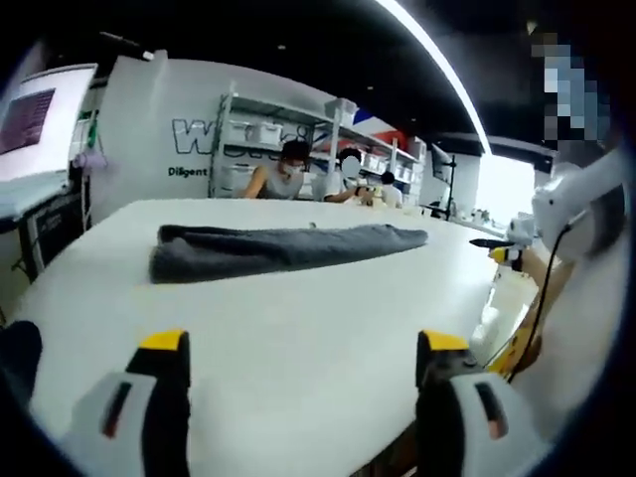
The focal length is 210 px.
- range delta the point at x=448, y=85 minus the point at x=219, y=388: 2.4 m
- measured depth of the point at x=464, y=115: 3.3 m
- nearer to lens (the point at x=398, y=222 / the point at x=472, y=280): the point at x=472, y=280
- point-to-point distance the point at x=312, y=113–the point at x=472, y=280: 3.1 m
- line length the point at x=303, y=113 to the point at x=464, y=115: 3.9 m
